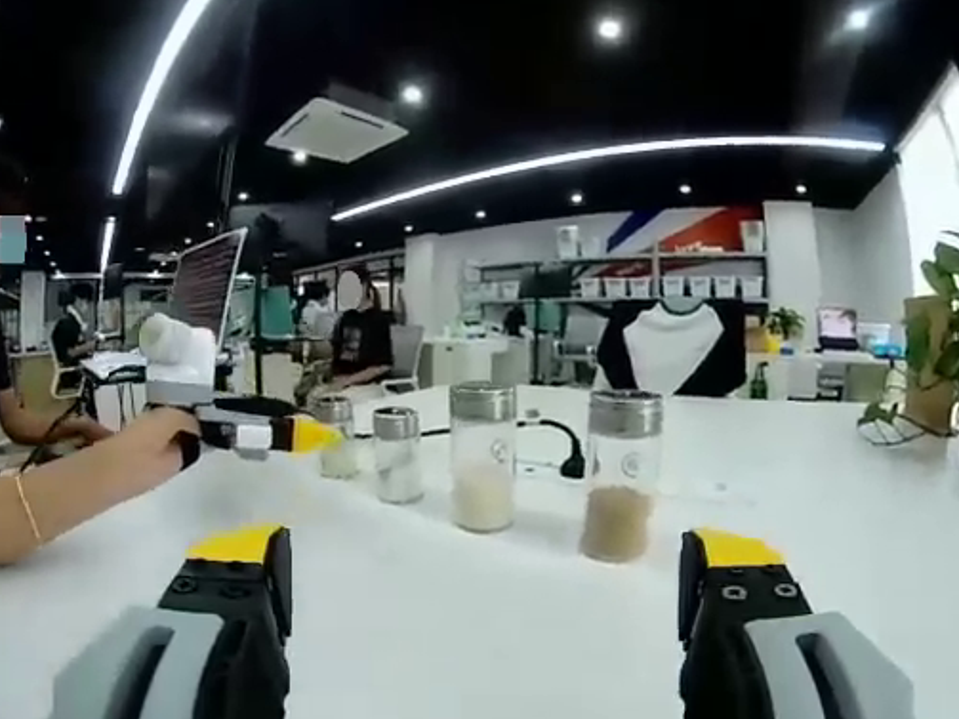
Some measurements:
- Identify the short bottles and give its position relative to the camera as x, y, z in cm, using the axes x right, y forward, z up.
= (-8.3, 35.9, -9.2)
